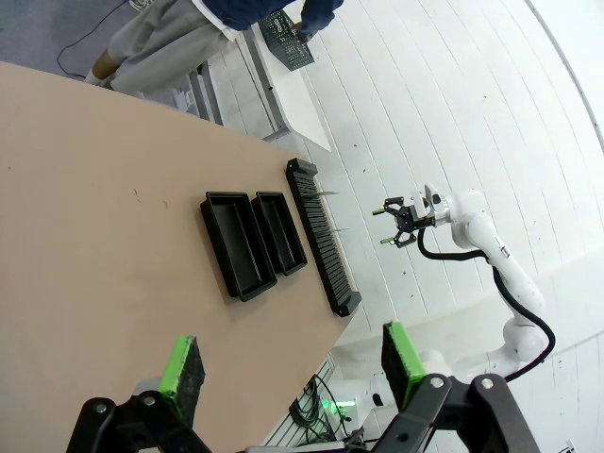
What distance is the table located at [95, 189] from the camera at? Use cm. I'd estimate 36.6 cm.
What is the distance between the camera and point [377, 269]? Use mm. Approximately 2124 mm.
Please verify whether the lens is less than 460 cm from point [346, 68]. Yep
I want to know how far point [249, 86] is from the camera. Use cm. That's 243.6 cm.
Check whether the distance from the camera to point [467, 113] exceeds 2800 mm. Nope
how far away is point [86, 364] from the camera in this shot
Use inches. That's 11.0 in.
